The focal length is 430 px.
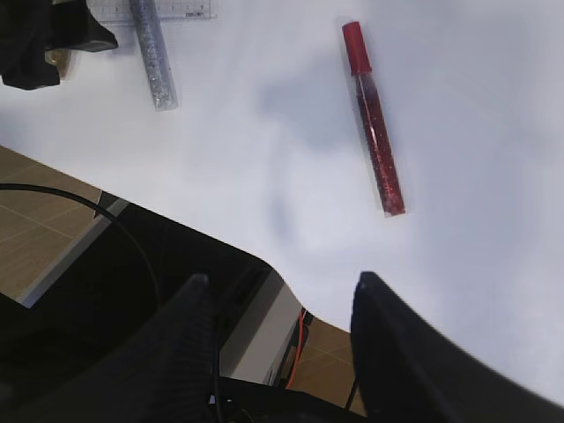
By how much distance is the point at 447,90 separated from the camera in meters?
0.287

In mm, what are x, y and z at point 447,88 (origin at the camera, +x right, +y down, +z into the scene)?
(108, -70, 287)

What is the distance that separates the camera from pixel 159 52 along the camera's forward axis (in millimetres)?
305

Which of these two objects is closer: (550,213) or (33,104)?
(550,213)

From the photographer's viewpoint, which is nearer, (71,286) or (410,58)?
(410,58)

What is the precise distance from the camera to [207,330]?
0.111 meters

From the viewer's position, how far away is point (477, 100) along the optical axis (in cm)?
28.5

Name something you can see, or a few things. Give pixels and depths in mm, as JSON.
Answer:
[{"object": "red glue pen", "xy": [374, 123], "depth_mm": 286}]

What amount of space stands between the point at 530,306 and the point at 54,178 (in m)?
1.265

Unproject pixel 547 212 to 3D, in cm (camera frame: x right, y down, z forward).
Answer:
(17.4, 1.2, 28.8)

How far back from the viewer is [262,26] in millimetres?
298

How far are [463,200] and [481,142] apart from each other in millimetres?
40

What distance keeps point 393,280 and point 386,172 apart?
0.079 meters

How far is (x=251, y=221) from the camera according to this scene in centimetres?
31.7

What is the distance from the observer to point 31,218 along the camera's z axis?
1.325 metres

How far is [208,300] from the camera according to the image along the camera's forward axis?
0.111m

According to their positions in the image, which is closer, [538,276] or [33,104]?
[538,276]

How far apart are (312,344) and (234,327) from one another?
52.8cm
